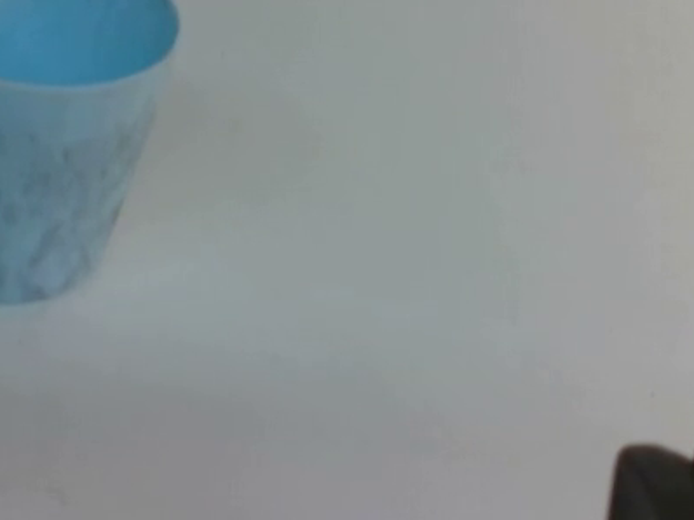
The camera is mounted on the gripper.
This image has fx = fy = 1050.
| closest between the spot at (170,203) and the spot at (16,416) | The spot at (16,416) |
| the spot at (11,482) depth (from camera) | 10.0in |
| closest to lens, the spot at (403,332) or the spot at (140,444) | The spot at (140,444) |
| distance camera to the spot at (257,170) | 14.2in |
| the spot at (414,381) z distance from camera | 12.5in |
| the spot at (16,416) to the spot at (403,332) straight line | 4.8in |
